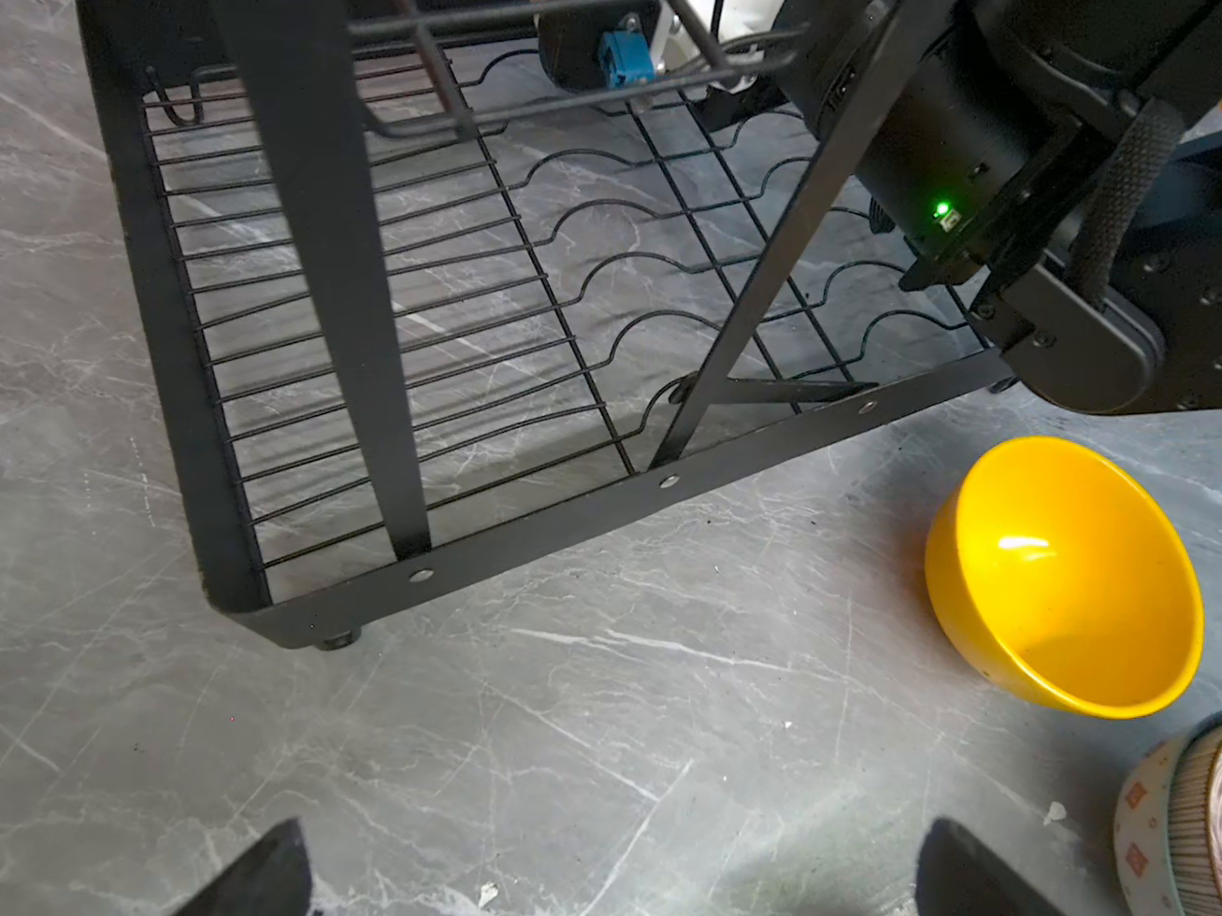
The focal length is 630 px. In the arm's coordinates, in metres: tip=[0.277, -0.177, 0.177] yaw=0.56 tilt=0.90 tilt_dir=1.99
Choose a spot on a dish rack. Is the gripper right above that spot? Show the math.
Dish rack: pixel (520, 532)
Where the gripper would land: (536, 824)
Gap right in the image ≈ -0.014 m
Gap up in the image ≈ 0.089 m
Image right, in the arm's axes = (cos(yaw), sin(yaw)) = (cos(0.56), sin(0.56)) = (0.847, 0.531)
Image up, in the arm's axes = (-sin(yaw), cos(yaw)) = (-0.531, 0.847)
Move = gap right × image right + gap up × image up = -0.014 × (0.847, 0.531) + 0.089 × (-0.531, 0.847) = (-0.059, 0.068) m
Goal = tip + move = (0.277, -0.177) + (-0.059, 0.068) = (0.218, -0.109) m
Distance to move = √((-0.059)² + 0.068²) = 0.090 m
Lined up (within 0.02 m)? 0.090 ≥ 0.02, so no
